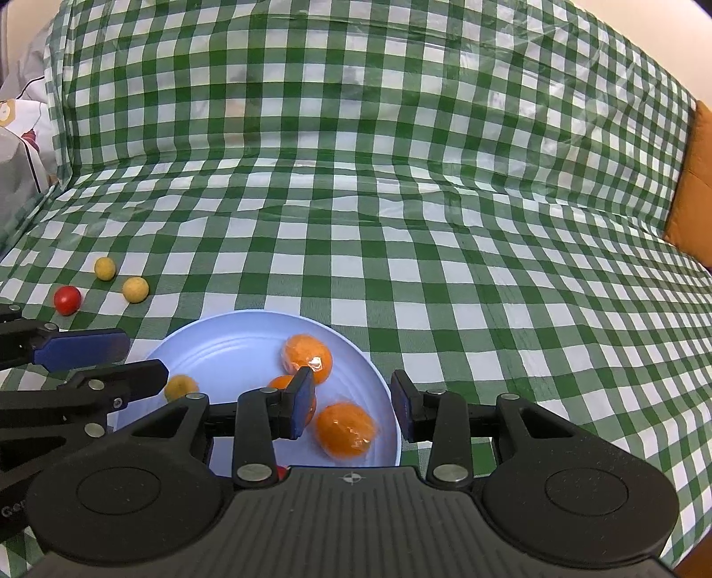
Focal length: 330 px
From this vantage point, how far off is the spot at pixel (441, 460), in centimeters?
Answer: I'd estimate 6.2cm.
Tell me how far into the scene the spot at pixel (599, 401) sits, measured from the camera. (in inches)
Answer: About 10.0in from the camera.
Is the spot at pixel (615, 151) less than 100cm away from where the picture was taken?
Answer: yes
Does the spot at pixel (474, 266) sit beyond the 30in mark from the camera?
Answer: no
